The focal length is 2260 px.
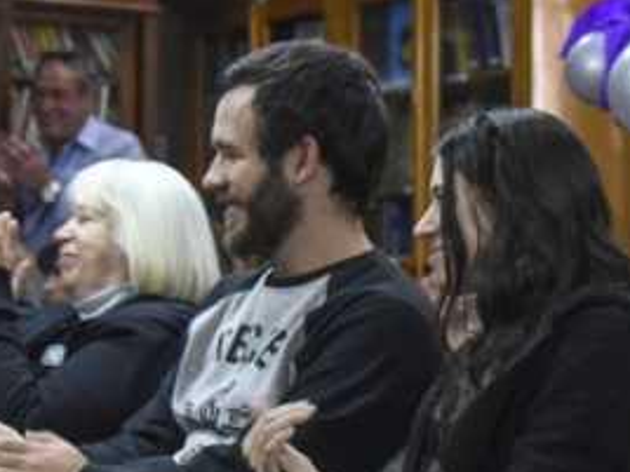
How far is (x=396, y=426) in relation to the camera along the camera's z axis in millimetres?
2941

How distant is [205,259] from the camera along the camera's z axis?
3.78 m

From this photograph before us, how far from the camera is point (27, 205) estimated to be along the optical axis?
25.8ft

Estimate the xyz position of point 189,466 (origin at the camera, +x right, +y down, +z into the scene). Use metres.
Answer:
(-0.16, 0.30, 3.02)

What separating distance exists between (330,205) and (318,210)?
22 mm

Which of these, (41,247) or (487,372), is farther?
(41,247)

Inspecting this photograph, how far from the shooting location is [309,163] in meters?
3.24

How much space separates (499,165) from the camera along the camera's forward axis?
2.76 metres

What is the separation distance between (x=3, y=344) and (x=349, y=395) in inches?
37.6

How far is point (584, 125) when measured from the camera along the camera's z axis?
734cm

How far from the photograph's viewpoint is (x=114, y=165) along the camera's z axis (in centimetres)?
386

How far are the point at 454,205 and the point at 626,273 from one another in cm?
26

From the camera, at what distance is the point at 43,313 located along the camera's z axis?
3.87 m

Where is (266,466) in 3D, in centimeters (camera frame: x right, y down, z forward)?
(-6, 27, 272)

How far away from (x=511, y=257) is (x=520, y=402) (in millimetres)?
194

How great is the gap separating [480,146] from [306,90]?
1.80 feet

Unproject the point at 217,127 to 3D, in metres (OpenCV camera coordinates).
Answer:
(-0.14, -0.16, 3.32)

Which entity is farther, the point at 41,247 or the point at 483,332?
the point at 41,247

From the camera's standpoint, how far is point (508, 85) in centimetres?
766

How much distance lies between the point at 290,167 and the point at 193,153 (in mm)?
6202
